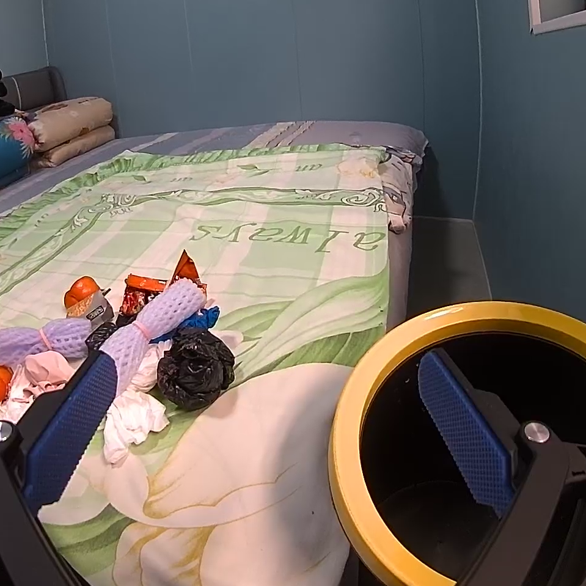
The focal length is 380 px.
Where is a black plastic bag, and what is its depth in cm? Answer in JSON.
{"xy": [197, 365], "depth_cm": 31.2}
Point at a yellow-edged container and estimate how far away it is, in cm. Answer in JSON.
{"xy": [571, 381], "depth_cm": 24.1}
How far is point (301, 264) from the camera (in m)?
0.54
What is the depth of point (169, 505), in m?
0.23
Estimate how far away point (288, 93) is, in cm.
174.8
